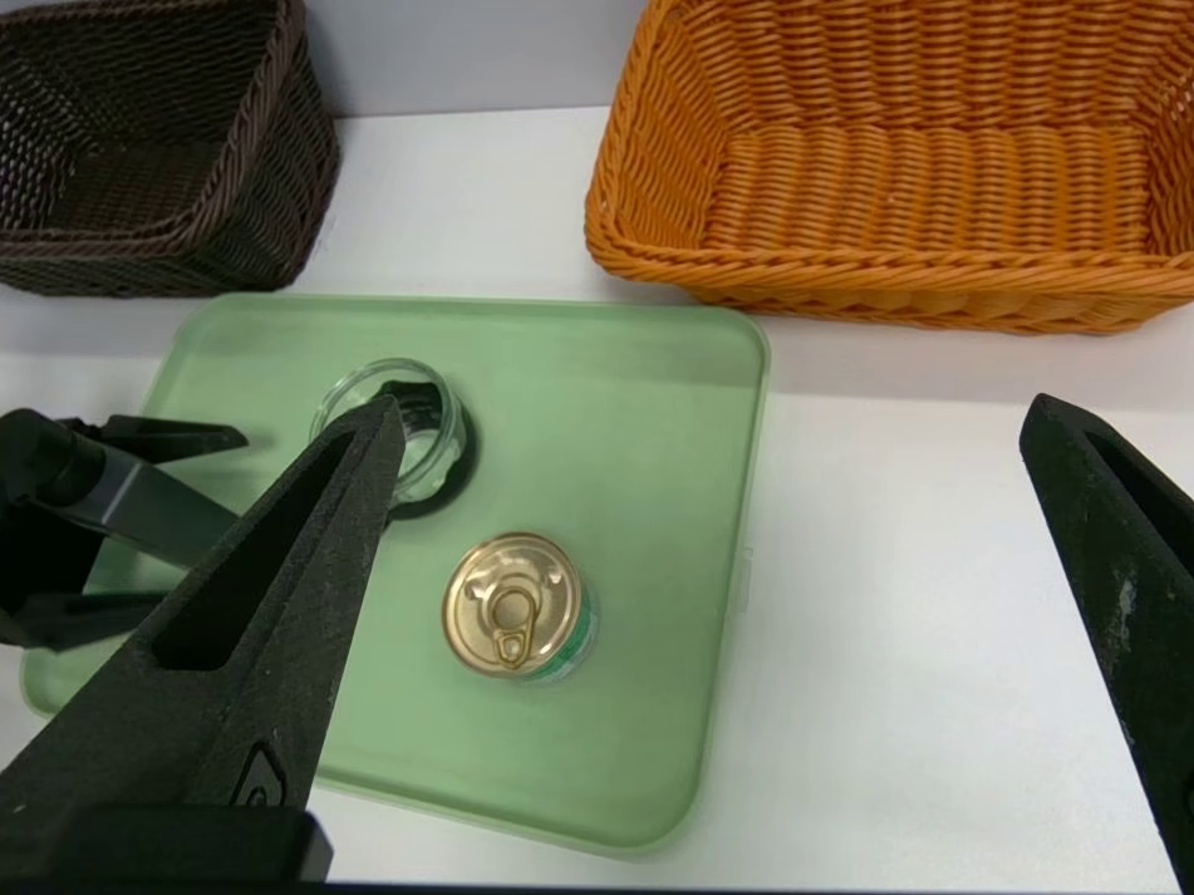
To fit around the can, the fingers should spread 7 centimetres.
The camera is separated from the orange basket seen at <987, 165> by 44 centimetres.
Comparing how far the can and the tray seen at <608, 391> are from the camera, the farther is the tray.
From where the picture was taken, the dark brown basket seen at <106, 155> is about 63 centimetres away.
